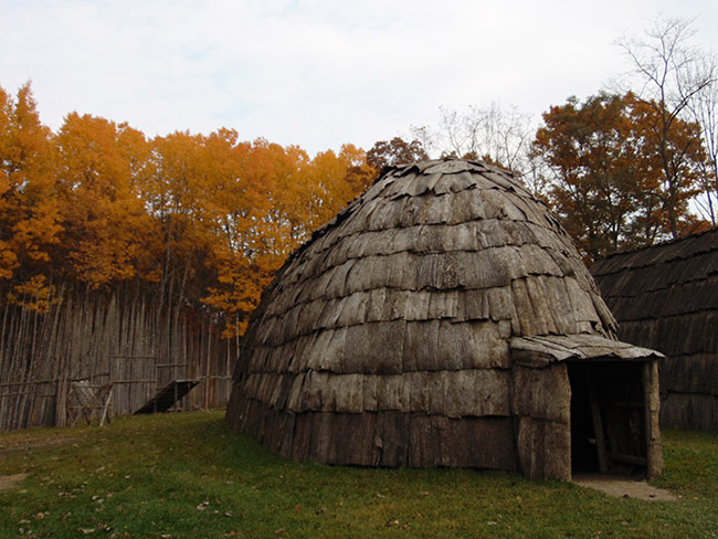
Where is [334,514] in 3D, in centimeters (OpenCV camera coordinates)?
(-32, 315, 634)

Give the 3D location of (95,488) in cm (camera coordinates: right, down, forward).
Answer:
(-416, 346, 777)

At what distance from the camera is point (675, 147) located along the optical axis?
27000mm

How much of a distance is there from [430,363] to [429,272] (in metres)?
1.79

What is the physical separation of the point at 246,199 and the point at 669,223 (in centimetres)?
2353

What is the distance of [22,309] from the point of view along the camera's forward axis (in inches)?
728

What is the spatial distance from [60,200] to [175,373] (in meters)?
9.40

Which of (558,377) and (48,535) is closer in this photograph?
(48,535)

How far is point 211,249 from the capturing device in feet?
84.2

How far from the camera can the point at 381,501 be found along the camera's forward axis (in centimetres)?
670

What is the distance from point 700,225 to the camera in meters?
27.5

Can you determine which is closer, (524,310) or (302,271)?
(524,310)

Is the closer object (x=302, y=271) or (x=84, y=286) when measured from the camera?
(x=302, y=271)

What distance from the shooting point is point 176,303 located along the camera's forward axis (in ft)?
85.2

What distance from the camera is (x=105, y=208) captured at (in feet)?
68.8

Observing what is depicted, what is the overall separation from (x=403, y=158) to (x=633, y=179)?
41.1ft

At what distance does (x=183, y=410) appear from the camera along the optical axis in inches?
947

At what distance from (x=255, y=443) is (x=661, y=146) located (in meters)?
26.1

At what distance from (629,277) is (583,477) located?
10.5 metres

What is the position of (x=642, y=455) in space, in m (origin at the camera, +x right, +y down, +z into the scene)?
(4.67, 3.07, 8.11)

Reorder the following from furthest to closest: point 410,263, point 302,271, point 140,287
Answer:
point 140,287 > point 302,271 > point 410,263

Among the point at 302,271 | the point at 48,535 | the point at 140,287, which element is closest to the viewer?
the point at 48,535

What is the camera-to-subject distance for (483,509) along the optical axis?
625 cm
